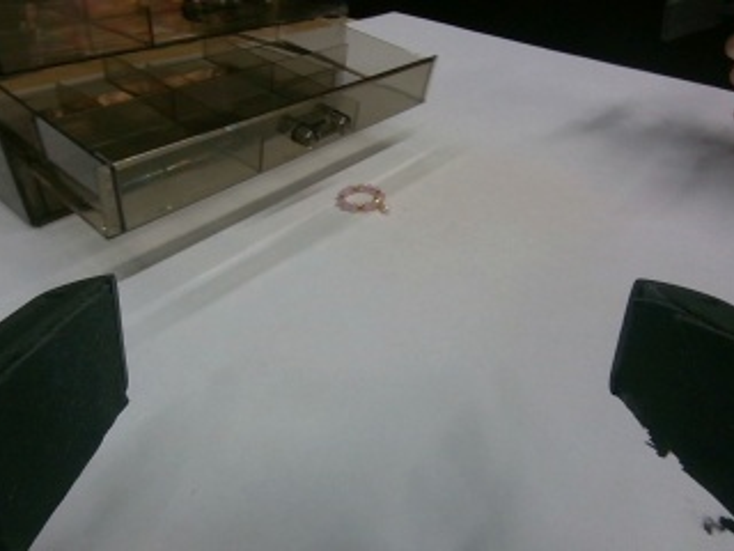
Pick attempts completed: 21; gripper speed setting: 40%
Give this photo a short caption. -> Pink beaded band beside an open drawer
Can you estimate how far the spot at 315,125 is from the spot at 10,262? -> approx. 15.6 cm
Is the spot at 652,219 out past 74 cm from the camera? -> no
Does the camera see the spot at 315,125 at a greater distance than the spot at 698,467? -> yes
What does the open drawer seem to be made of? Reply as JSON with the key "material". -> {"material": "tinted transparent plastic"}
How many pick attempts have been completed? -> 21 pick attempts
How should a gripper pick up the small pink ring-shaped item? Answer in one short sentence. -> Pinch it gently by its beads and lift it slowly so it doesn't slip or snap.
